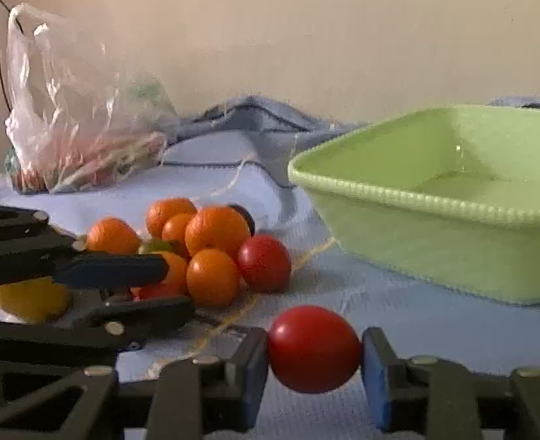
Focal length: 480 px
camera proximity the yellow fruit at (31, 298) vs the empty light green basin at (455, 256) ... the empty light green basin
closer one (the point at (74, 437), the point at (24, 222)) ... the point at (74, 437)
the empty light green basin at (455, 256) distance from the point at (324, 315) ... 9.4cm
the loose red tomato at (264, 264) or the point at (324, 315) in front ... the point at (324, 315)
